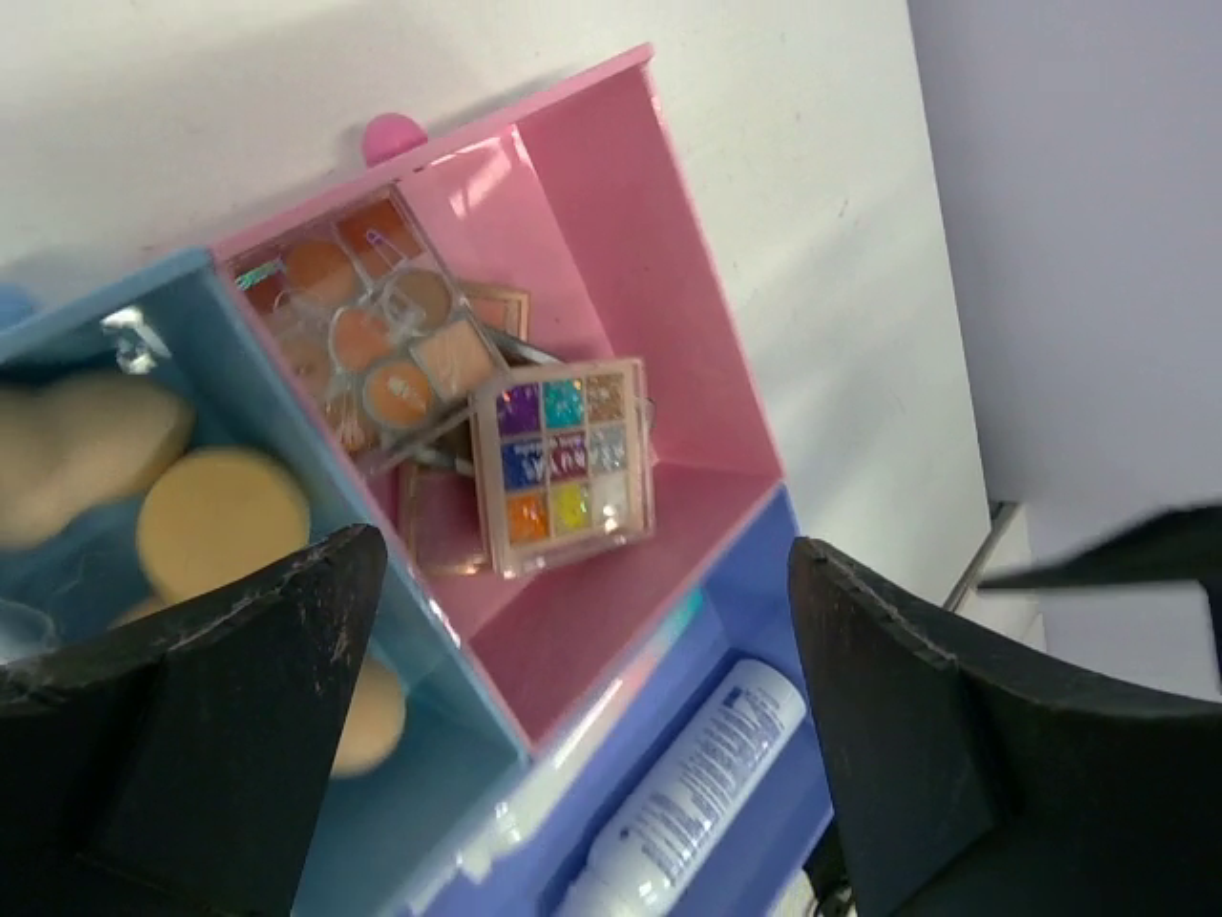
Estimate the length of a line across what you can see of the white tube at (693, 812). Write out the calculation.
Physical span ≈ 4.2 cm
Opposite edges: (645, 778), (722, 832)
Span in the image = √((722 − 645)² + (832 − 778)²) = 94 px
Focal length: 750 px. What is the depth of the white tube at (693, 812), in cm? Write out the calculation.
Distance from the camera = focal length × physical span / span in the image = 750 × 4.2 / 94 = 33.5 cm
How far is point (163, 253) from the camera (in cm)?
21.1
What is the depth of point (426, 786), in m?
0.231
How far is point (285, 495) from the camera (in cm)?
18.6
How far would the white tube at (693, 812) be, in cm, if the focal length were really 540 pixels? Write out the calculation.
Distance from the camera = focal length × physical span / span in the image = 540 × 4.2 / 94 = 24.1 cm
